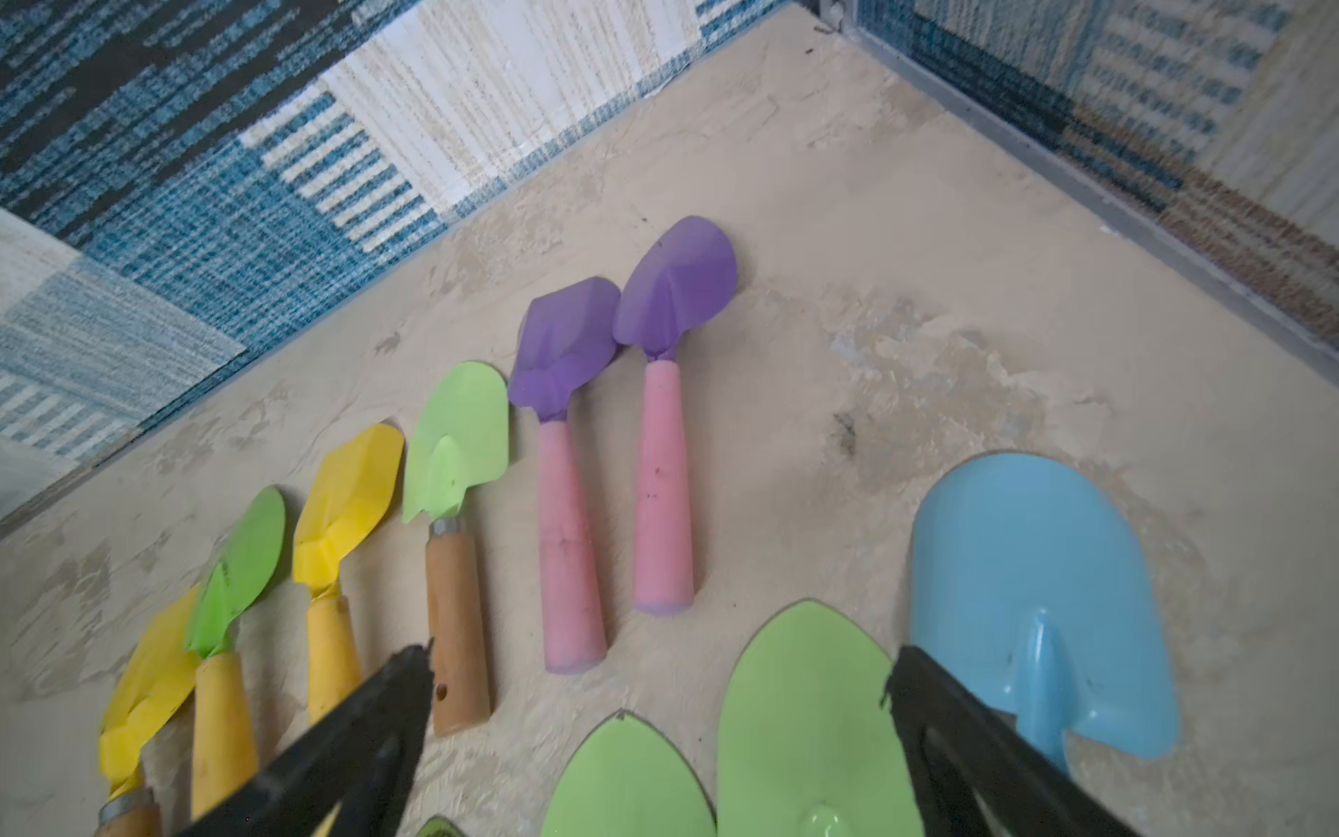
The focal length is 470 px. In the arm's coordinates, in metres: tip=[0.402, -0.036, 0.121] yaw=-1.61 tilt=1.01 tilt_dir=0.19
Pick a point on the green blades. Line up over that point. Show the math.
Green blades: pixel (805, 709)
Going straight down, the gripper lands at: (755, 689)
Error right in the picture ≈ 0.017 m
Error up in the picture ≈ -0.005 m
Picture right, in the arm's axes = (cos(yaw), sin(yaw)) = (cos(-1.61), sin(-1.61)) = (-0.039, -0.999)
Picture up, in the arm's axes = (-sin(yaw), cos(yaw)) = (0.999, -0.039)
Move = error right × picture right + error up × picture up = 0.017 × (-0.039, -0.999) + (-0.005) × (0.999, -0.039) = (-0.006, -0.017) m
Goal = tip + move = (0.402, -0.036) + (-0.006, -0.017) = (0.396, -0.053) m
Length of the move = √((-0.006)² + (-0.017)²) = 0.018 m
Lined up before moving (within 0.02 m)? 0.018 < 0.02, so yes
